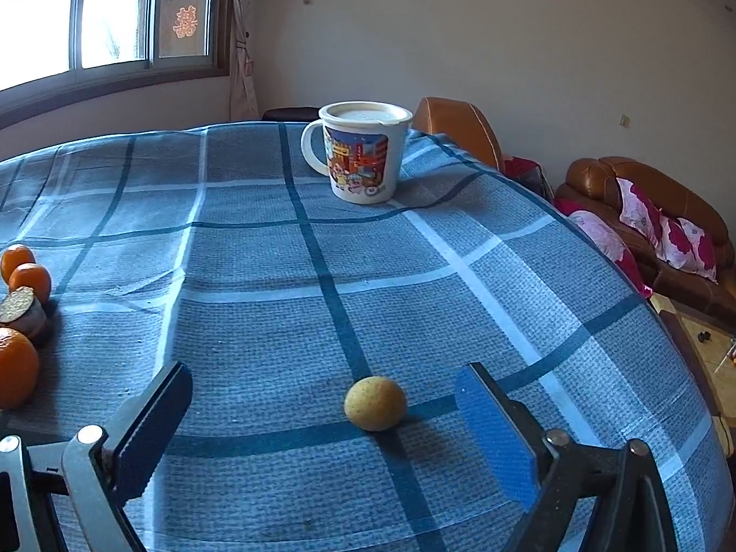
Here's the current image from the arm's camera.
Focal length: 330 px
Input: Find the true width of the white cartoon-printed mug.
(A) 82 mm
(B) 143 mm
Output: A
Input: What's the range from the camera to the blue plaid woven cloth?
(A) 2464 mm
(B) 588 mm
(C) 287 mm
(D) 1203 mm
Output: C
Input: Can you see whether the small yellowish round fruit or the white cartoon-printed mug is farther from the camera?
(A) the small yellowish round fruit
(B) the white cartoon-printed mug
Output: B
